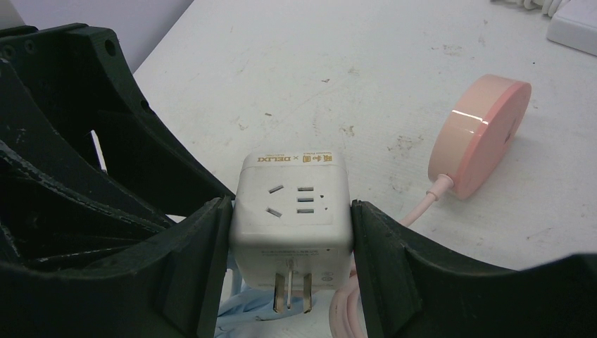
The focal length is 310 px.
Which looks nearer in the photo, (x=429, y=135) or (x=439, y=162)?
(x=439, y=162)

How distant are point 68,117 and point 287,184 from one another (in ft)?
0.353

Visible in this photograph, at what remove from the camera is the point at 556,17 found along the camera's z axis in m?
0.309

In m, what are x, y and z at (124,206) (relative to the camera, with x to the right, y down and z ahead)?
(-0.070, 0.016, 0.124)

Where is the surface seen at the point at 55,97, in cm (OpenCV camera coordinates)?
(-10.6, -3.1, 13.3)

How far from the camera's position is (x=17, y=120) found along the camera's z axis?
0.324ft

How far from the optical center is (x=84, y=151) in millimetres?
153

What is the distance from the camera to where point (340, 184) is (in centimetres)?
14.8

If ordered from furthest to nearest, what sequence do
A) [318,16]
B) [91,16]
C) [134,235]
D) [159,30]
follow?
[159,30] > [91,16] > [318,16] > [134,235]

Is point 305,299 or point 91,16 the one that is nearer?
point 305,299

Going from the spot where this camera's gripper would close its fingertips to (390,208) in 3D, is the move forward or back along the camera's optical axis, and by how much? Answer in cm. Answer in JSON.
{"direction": "forward", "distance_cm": 15.2}

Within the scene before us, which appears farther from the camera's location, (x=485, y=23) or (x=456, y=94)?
(x=485, y=23)

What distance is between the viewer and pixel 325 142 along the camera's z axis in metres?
0.370

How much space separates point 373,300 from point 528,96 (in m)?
0.231

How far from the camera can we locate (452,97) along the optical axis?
33.7 cm

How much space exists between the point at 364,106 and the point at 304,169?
0.810 feet

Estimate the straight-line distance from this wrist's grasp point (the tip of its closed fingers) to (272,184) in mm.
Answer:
13

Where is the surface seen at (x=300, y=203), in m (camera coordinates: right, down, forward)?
(0.002, 0.016, 0.141)

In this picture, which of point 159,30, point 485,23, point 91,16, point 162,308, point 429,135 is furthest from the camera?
point 159,30

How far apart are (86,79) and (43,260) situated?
83mm

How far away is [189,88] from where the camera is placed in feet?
1.761

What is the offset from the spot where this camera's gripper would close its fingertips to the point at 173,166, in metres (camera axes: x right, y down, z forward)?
(-0.064, -0.019, 0.017)

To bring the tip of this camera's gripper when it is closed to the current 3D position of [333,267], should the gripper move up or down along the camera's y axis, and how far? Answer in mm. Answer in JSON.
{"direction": "down", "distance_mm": 27}

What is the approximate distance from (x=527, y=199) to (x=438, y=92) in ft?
0.483

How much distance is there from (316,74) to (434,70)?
0.155 metres

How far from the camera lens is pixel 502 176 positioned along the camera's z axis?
0.278 metres

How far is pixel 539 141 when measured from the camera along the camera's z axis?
0.922 feet
